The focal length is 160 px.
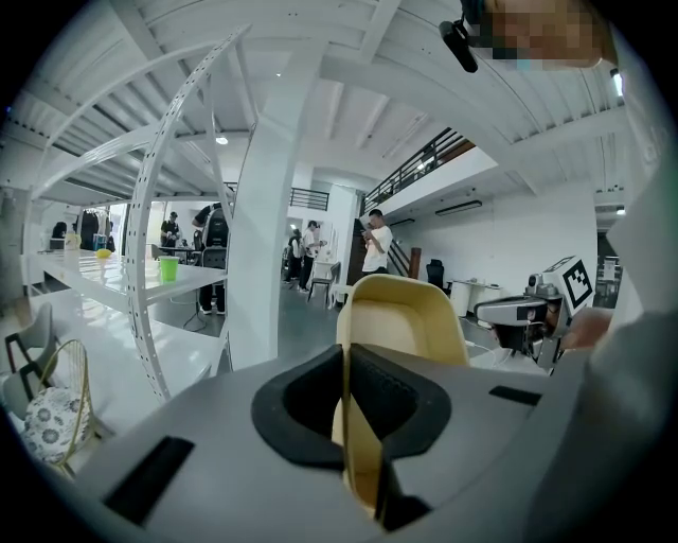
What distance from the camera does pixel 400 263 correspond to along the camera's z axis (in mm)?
3746

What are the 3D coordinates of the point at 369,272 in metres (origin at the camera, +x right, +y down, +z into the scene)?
(0.369, 0.038, 2.093)

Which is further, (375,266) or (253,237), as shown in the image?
(375,266)

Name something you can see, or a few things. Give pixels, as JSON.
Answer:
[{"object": "container", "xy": [408, 317]}, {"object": "green cup", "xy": [167, 267]}]

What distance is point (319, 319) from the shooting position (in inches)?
87.62

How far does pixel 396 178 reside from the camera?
472.5 cm

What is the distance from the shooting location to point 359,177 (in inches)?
268.42

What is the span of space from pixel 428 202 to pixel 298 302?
12.195 feet

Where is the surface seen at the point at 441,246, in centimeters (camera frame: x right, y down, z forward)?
(274.2, -62.1, 395.3)

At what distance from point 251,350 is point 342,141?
8.22 metres

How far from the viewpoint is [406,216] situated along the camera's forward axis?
16.566 feet

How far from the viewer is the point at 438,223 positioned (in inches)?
159.68

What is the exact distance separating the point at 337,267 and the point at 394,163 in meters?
6.90

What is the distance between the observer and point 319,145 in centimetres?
591.6

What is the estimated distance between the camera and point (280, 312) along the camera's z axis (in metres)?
2.28

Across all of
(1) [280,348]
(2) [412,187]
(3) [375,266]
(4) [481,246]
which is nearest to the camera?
(1) [280,348]

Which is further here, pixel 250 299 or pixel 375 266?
pixel 375 266

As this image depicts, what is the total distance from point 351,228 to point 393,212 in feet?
7.17
